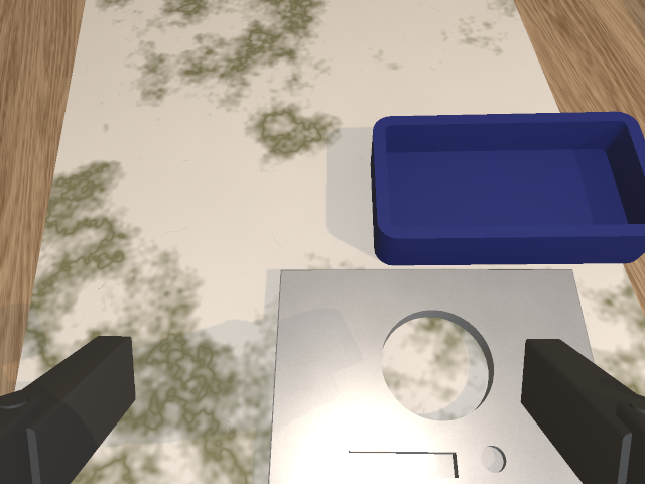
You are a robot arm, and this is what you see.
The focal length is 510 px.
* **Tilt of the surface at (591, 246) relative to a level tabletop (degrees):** 90
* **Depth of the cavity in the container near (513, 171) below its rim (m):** 0.020
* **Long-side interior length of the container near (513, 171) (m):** 0.104
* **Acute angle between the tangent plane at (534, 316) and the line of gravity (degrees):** 90
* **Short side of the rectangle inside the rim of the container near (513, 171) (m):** 0.051
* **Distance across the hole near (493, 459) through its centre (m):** 0.009
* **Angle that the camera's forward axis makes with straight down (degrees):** 28
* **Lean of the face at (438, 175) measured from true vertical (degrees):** 90
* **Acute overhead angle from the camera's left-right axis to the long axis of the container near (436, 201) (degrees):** 1
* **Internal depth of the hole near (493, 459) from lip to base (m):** 0.004
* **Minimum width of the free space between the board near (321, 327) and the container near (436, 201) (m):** 0.006
